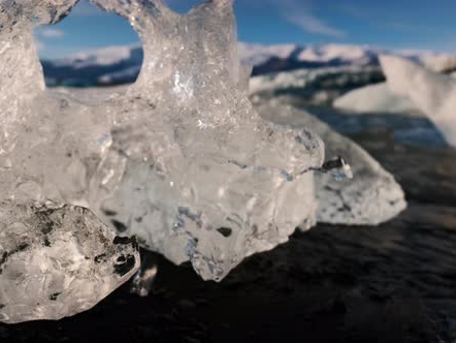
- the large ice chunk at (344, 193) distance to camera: 1.009m.
